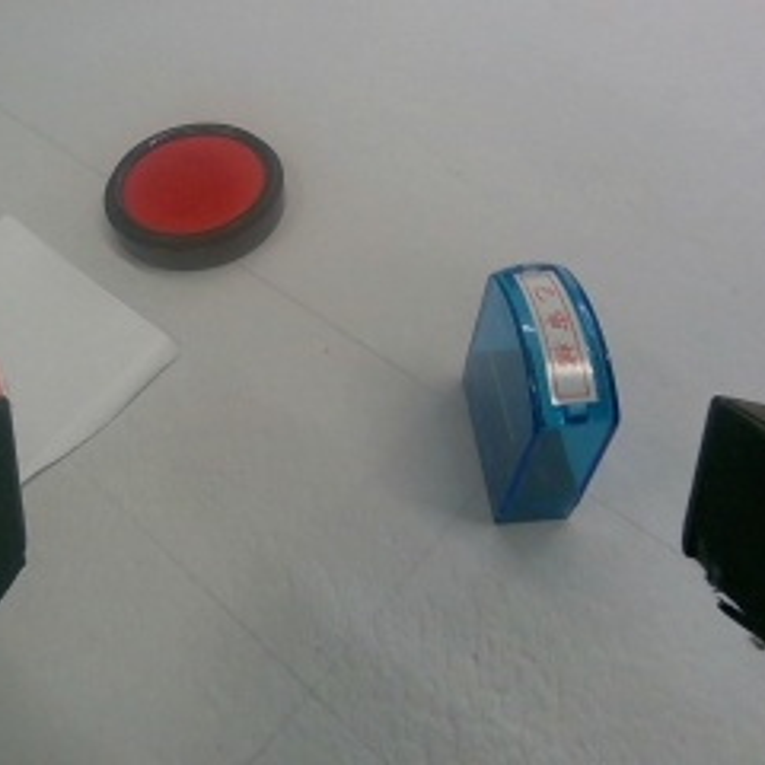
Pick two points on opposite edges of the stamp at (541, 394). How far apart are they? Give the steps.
True size ≈ 6.9 cm
Endpoints: (520, 265), (562, 516)
Apparent size = √((562 − 520)² + (516 − 265)²) = 254 px
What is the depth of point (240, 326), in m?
0.241
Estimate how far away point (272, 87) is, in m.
0.313
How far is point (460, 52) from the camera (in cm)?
31.4
